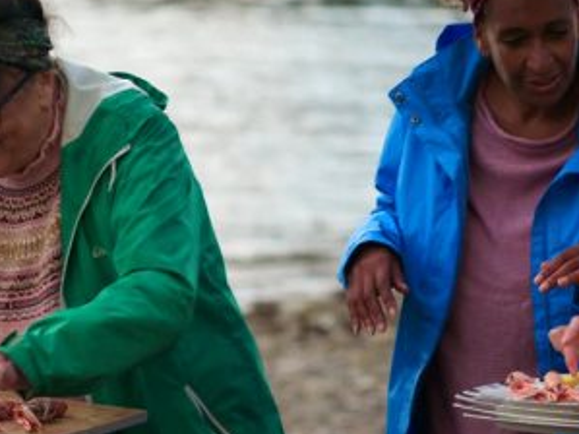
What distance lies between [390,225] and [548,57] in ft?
2.30

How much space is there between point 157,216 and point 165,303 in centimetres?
24

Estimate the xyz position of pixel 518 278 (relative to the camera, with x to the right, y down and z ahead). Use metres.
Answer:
(0.43, 0.12, 8.18)

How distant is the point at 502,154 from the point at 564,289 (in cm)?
40

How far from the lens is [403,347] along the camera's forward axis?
27.8ft

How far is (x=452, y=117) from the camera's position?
8373mm

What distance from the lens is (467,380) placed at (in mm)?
8352

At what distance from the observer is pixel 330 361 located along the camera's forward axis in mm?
20419

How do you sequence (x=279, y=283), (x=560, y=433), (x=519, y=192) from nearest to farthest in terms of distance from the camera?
(x=560, y=433), (x=519, y=192), (x=279, y=283)

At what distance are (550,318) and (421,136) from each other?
55cm

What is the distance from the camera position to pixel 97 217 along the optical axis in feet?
25.1

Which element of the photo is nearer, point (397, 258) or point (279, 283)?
point (397, 258)

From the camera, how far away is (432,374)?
8524 mm

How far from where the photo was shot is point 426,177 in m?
8.41

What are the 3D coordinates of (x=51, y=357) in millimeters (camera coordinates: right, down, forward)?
(-391, 230, 7050)

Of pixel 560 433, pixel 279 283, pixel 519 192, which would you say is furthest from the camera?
pixel 279 283

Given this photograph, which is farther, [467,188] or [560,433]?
[467,188]

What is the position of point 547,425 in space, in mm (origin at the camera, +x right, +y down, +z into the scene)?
(415, 335, 6923)

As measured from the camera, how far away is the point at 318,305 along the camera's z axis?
24077 mm

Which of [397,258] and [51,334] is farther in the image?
[397,258]

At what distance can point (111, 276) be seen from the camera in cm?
767

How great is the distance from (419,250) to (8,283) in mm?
927

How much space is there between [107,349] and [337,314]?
632 inches
